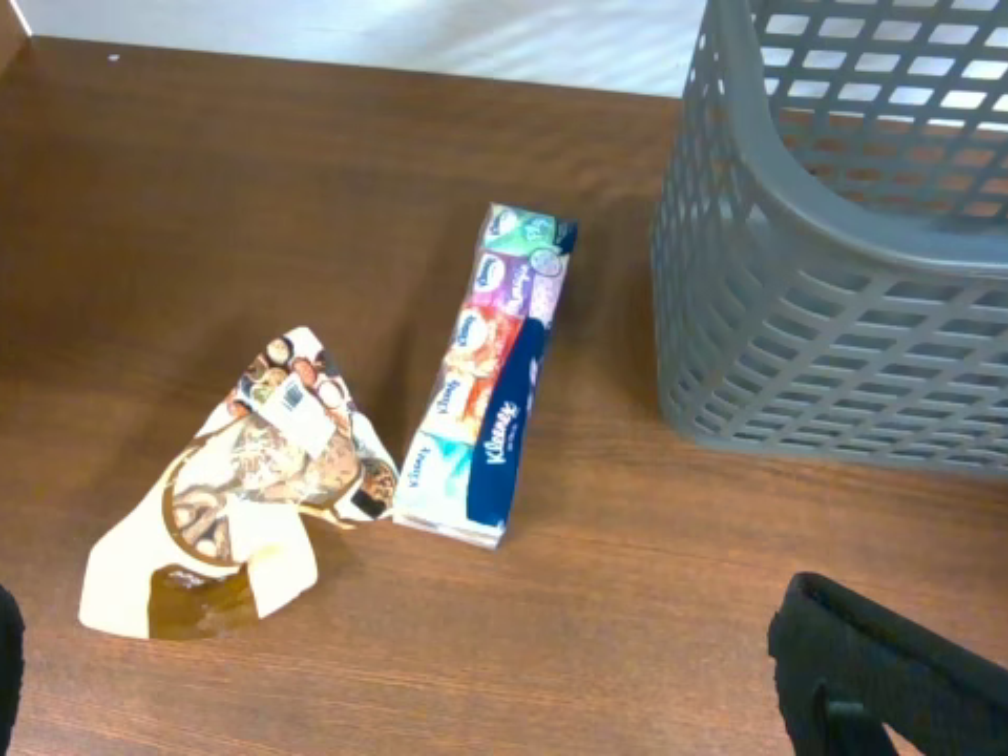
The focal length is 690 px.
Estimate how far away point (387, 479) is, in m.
0.490
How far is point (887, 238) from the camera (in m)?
0.246
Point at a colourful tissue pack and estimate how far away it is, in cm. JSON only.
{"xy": [460, 465], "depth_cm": 44.0}
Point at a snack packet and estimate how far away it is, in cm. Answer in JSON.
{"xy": [200, 565], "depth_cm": 42.4}
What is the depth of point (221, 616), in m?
0.425
